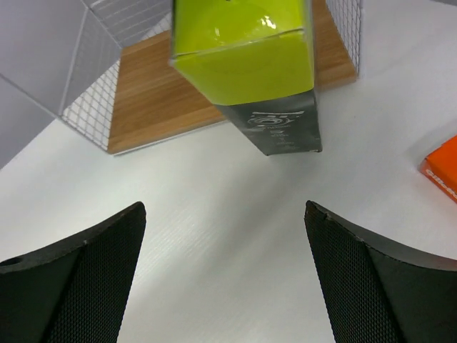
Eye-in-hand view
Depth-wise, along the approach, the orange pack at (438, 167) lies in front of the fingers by 2 inches.
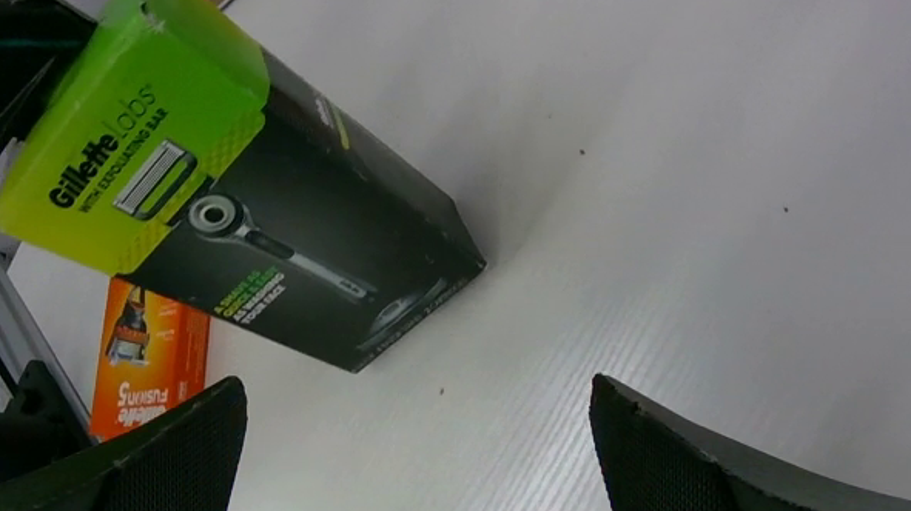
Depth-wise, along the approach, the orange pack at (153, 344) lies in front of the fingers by 7 inches.
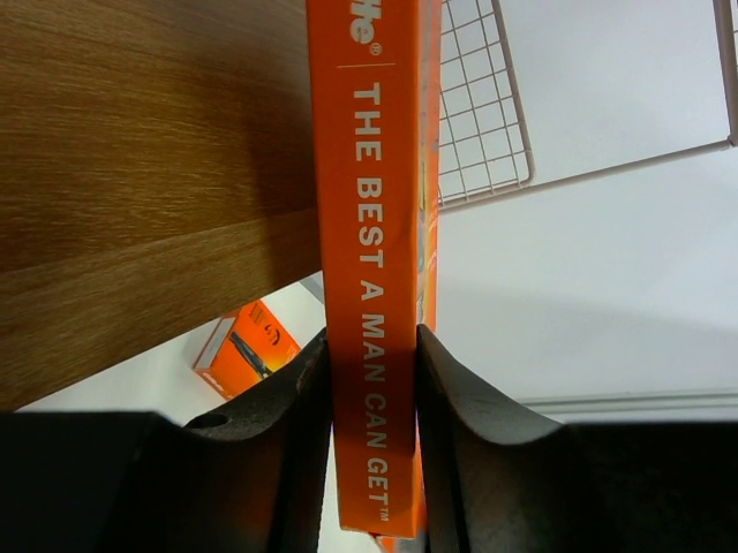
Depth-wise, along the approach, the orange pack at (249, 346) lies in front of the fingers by 6 inches.
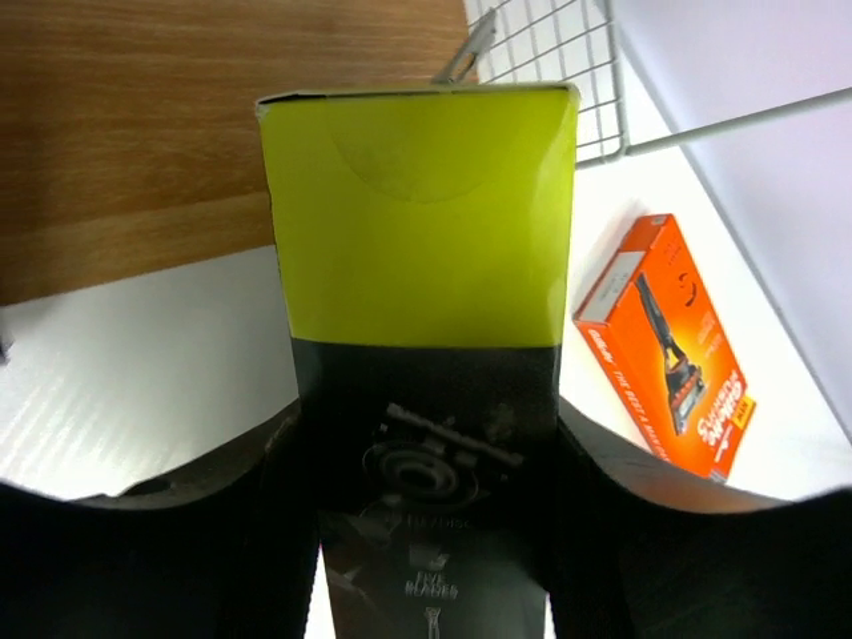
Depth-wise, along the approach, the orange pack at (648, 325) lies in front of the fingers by 5 inches.
